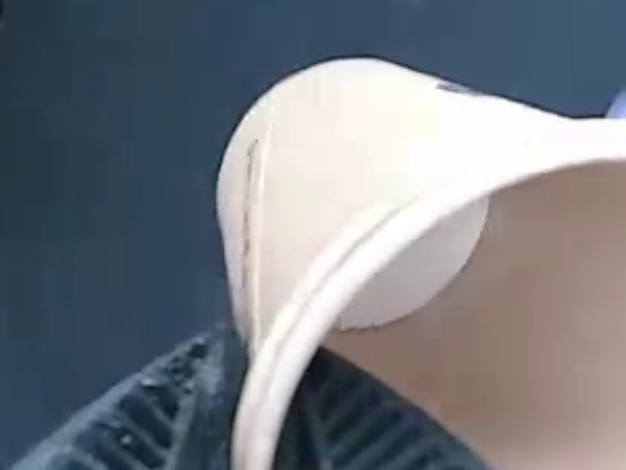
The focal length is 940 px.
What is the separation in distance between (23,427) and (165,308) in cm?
5.7

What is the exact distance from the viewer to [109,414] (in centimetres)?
11.3

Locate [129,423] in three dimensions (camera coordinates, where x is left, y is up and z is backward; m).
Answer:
(0.022, -0.022, -0.113)

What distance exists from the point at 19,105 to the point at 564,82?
0.769 feet

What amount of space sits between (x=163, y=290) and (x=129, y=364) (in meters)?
0.03

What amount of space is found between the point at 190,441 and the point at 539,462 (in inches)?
3.41

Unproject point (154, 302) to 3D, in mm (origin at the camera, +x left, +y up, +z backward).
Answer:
(52, -22, -311)

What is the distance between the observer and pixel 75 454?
105 mm

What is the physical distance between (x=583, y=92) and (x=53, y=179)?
23.9cm

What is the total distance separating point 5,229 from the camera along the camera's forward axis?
287mm

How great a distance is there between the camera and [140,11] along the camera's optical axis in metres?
0.31

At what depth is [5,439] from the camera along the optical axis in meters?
0.28

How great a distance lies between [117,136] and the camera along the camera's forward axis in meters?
0.30

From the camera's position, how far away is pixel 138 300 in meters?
0.31

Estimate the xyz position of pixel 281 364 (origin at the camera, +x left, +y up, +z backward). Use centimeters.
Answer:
(0.4, -1.5, -11.2)

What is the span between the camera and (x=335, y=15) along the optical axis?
1.148 ft

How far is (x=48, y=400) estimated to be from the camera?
292 millimetres

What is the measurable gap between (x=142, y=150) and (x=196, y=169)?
0.065ft
